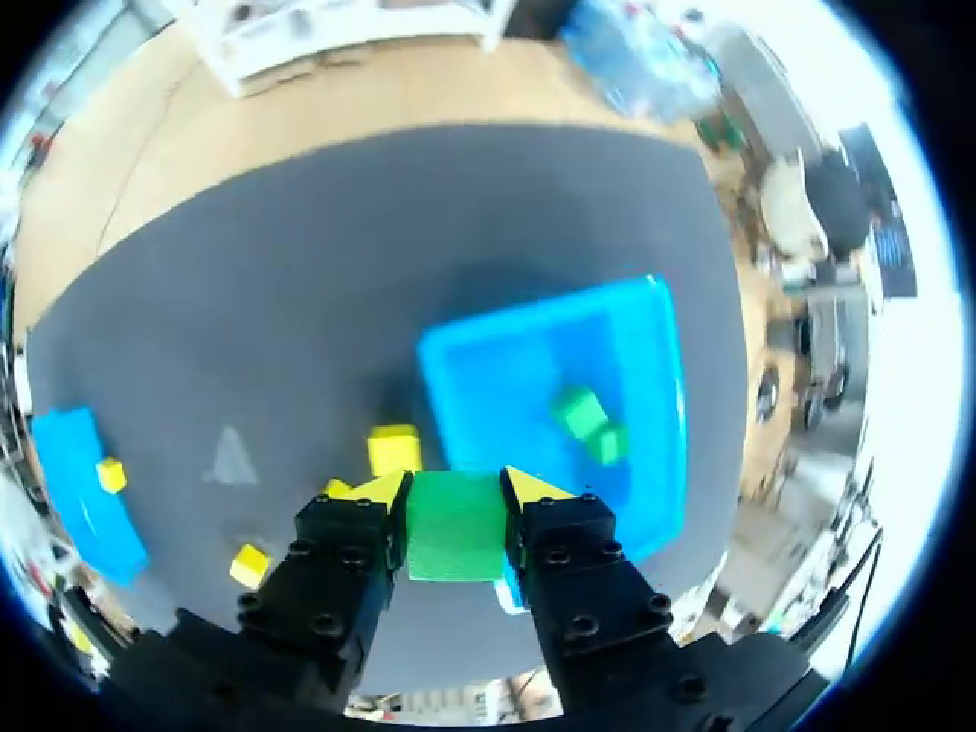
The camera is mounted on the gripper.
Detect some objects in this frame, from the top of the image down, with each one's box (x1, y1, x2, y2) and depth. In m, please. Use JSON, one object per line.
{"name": "blue tray", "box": [418, 278, 686, 561], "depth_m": 0.240}
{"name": "yellow cube", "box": [368, 424, 422, 477], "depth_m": 0.209}
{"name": "yellow cube", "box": [230, 544, 270, 590], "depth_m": 0.204}

